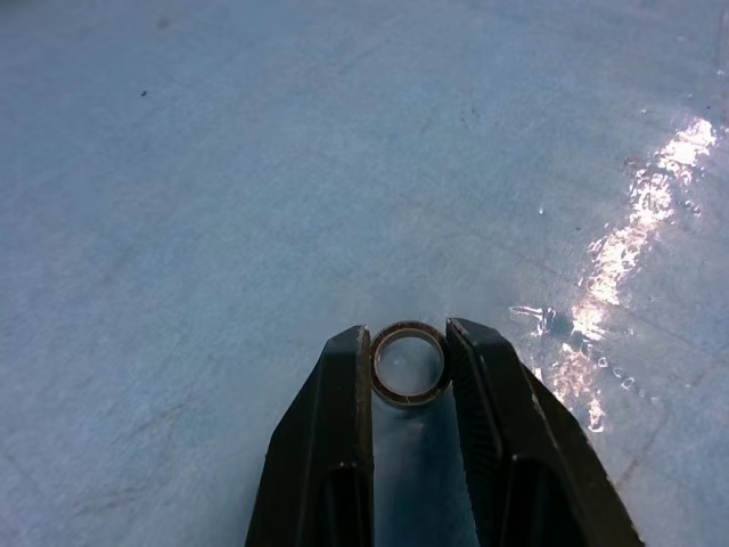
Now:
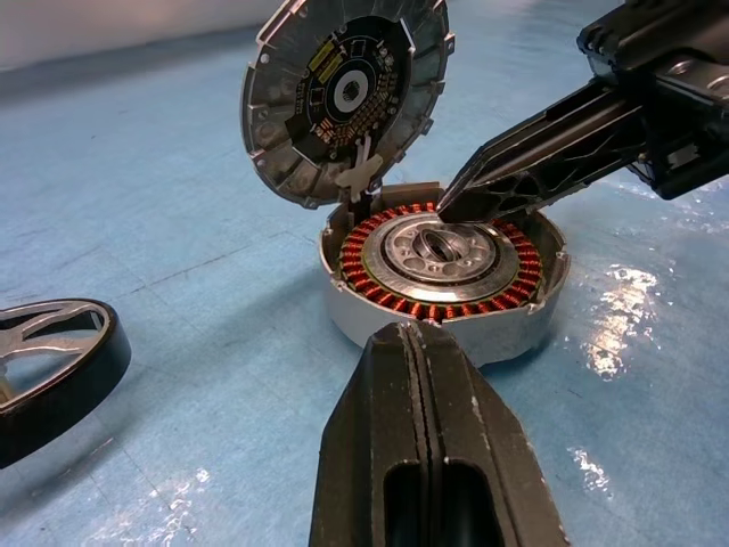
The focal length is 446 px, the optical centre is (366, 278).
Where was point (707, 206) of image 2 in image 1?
out of view
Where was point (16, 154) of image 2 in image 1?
[33, 172]
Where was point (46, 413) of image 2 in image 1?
out of view
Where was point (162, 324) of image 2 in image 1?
out of view
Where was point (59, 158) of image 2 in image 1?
[116, 177]
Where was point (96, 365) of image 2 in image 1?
out of view
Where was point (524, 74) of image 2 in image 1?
out of view
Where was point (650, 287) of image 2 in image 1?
out of view
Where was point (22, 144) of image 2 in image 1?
[32, 143]
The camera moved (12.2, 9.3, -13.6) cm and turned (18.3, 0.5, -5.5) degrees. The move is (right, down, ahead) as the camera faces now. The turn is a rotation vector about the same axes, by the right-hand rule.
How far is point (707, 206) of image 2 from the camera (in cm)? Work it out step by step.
Match in image 1: out of view, so can't triangulate
Estimated depth: about 25.1 cm
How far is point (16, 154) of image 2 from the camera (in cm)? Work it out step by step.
Match in image 1: (33, 172)
Lens distortion: too large to triangulate
Estimated depth: about 31.7 cm
